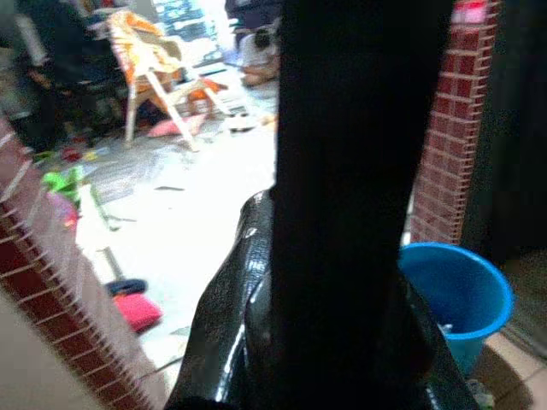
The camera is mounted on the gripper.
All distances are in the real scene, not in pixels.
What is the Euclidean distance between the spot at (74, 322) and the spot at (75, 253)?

Approximately 5.4 inches

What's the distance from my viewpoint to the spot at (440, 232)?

Approximately 39.9 inches

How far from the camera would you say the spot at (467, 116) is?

Approximately 31.3 inches

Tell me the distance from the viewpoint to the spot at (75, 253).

Approximately 25.6 inches

